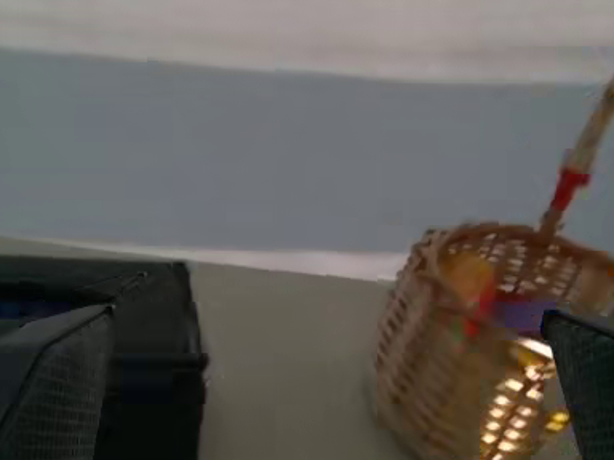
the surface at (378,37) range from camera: 691mm
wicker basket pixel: (490,358)
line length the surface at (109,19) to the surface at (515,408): 547mm
